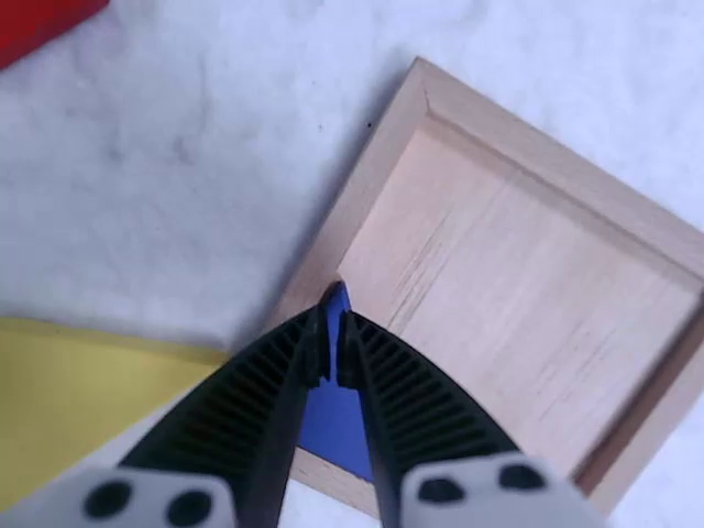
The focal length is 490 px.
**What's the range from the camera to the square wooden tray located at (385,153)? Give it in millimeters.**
140 millimeters

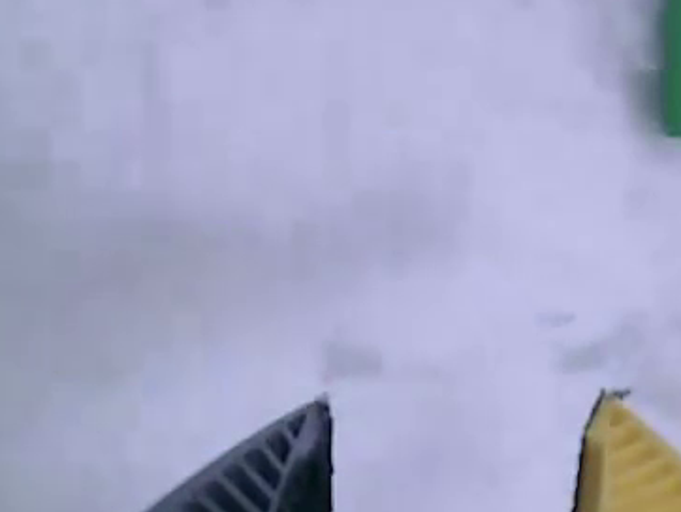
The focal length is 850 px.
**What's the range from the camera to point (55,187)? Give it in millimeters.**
197 millimeters

